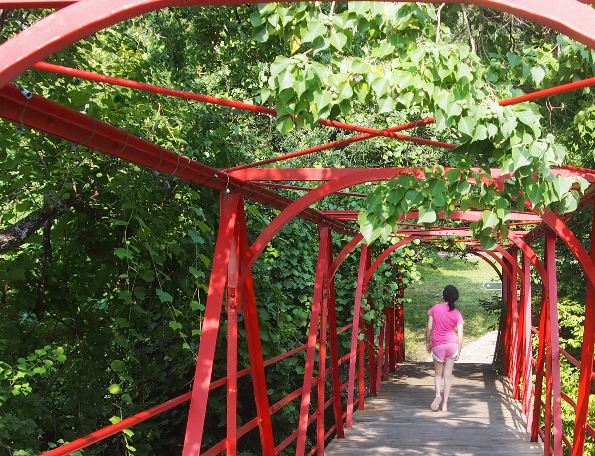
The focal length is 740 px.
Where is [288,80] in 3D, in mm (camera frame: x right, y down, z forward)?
(-25, -543, 2850)

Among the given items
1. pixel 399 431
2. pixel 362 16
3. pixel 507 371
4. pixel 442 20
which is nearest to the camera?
pixel 362 16

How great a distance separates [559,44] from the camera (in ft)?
16.4

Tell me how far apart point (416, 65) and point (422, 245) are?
31.4ft

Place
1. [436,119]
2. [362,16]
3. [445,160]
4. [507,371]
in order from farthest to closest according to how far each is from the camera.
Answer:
[507,371]
[445,160]
[362,16]
[436,119]

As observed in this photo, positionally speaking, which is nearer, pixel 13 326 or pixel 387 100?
pixel 387 100

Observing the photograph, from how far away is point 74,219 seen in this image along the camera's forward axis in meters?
6.78

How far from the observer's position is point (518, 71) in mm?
4209

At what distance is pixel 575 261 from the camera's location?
13.9 meters

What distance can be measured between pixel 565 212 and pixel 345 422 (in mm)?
6085

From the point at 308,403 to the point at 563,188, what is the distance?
365 centimetres

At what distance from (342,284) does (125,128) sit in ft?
16.0

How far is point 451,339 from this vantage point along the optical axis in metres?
8.98

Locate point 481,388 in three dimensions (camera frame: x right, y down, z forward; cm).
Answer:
(322, 280, 1250)

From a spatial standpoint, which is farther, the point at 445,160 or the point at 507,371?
the point at 507,371

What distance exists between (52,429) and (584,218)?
27.4 feet

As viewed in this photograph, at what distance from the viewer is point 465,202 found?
10.5 feet

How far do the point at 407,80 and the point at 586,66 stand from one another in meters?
2.54

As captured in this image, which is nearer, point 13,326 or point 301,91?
point 301,91

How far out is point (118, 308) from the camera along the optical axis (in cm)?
673

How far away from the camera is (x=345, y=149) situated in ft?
48.0

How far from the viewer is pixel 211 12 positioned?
791 centimetres

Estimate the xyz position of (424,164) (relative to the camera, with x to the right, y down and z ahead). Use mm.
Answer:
(653, -321, 3795)
